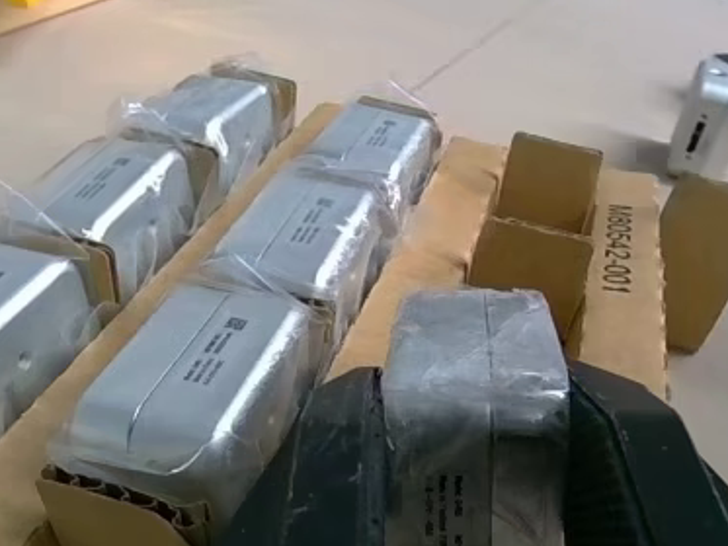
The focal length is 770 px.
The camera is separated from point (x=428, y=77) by 374 mm.
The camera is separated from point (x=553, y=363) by 91 mm.
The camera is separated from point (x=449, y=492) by 88 mm.
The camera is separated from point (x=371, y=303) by 153 mm.
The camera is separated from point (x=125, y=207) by 161 mm.
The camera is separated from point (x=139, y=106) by 198 mm.
